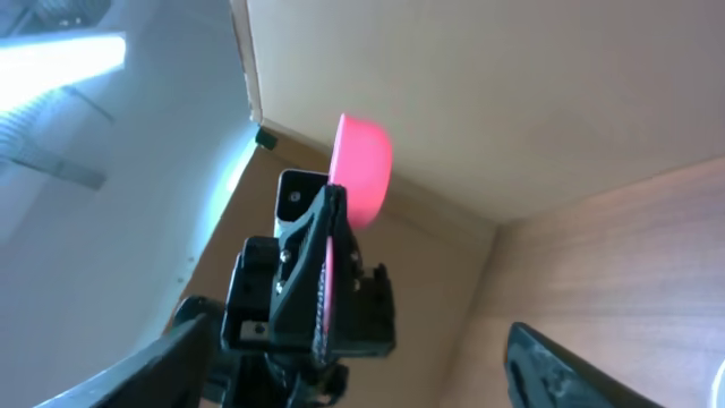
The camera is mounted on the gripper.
**What distance along the pointing axis separates the jaws from the scoop at (363, 170) (inches)? Round it. Don't use digits.**
Four inches

